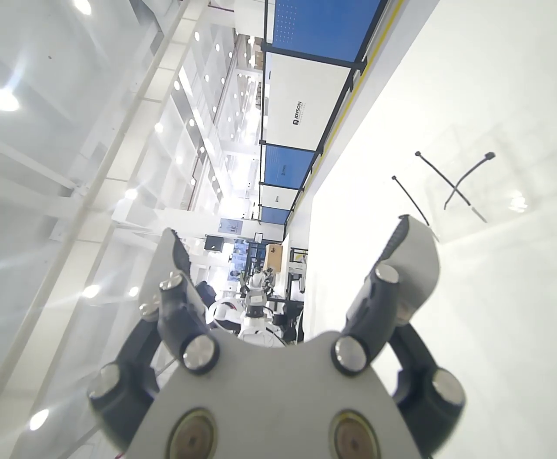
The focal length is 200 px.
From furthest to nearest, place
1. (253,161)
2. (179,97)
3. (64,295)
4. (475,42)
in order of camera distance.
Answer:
1. (253,161)
2. (179,97)
3. (64,295)
4. (475,42)

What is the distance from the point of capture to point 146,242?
4245mm

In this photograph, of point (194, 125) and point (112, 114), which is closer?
point (112, 114)

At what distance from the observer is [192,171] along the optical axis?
5093 millimetres

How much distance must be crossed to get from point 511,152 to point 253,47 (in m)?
6.465

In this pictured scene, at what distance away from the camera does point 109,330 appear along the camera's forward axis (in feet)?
11.795

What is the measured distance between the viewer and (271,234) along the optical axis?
5149mm

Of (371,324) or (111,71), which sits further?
(111,71)

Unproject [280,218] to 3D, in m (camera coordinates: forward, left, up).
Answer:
(5.257, 0.279, -0.081)

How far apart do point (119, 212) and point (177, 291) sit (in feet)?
13.518

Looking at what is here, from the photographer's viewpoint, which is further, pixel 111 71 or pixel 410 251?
pixel 111 71

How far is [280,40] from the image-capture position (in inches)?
63.88

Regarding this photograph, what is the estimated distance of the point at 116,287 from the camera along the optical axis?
366.9 centimetres

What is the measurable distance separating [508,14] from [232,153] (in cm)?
580.2

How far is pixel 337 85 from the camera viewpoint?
1999 millimetres

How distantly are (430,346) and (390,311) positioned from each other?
9.49 inches

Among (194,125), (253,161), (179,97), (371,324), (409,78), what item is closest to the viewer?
(371,324)

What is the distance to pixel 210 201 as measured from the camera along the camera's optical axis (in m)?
5.504

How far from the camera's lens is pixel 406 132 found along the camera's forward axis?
32.8 centimetres

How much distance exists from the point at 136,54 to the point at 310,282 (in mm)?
4463

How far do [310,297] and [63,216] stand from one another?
12.825ft

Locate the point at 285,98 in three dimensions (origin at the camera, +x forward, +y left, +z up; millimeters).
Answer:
(2215, 69, 1339)

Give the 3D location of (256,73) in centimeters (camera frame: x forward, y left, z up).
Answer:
(512.7, 93.1, 377.6)
